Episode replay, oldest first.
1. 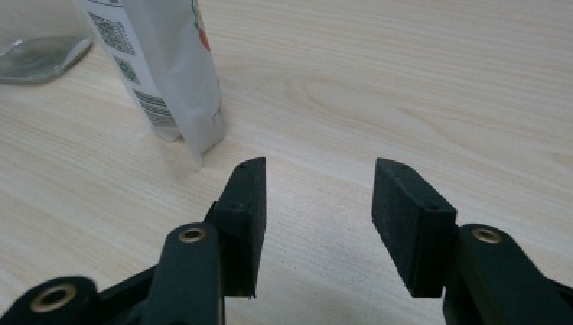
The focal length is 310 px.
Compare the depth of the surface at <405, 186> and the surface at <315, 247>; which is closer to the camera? surface at <405, 186>
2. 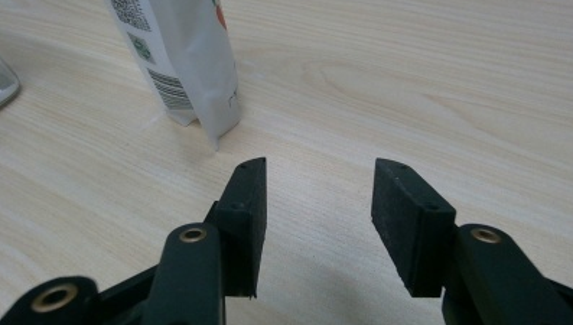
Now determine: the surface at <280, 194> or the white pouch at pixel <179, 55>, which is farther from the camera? surface at <280, 194>
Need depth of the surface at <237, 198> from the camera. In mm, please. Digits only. 75
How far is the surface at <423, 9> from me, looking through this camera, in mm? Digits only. 257
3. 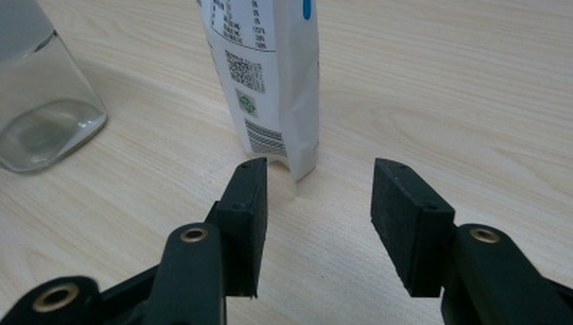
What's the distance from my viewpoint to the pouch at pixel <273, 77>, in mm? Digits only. 125
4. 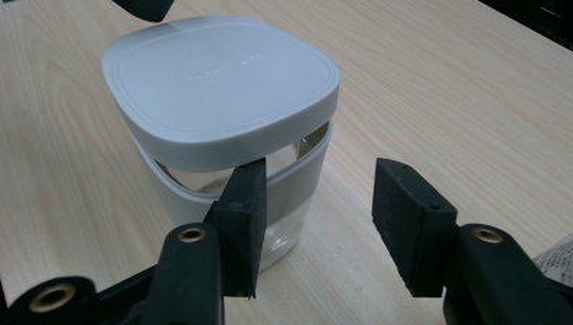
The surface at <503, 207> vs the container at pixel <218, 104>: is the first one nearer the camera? Nope
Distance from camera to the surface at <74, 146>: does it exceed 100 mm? Yep
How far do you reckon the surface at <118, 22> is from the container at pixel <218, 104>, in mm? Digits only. 290
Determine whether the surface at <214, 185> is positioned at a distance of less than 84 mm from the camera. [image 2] Nope
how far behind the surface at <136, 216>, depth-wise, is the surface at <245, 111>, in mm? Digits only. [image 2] 41
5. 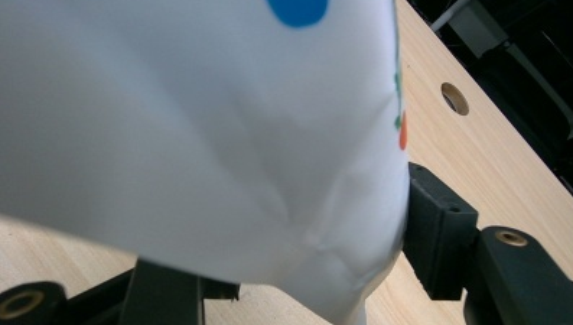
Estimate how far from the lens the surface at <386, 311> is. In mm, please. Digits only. 215
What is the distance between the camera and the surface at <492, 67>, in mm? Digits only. 957
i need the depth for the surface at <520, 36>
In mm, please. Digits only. 1109
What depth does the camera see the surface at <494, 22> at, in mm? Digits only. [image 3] 298
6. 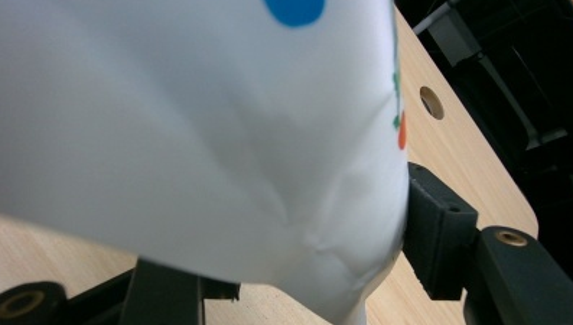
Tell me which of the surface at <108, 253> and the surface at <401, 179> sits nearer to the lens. surface at <401, 179>
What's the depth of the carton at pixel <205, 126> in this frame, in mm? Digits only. 52
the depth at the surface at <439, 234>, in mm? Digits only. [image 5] 72
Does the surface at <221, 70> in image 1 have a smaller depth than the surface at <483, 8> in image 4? Yep
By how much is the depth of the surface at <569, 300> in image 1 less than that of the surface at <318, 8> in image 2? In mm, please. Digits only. 208
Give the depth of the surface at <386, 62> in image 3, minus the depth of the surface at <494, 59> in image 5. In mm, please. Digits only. -710
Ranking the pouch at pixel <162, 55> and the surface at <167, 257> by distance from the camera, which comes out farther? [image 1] pouch at pixel <162, 55>
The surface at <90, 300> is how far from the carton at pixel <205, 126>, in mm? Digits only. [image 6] 45
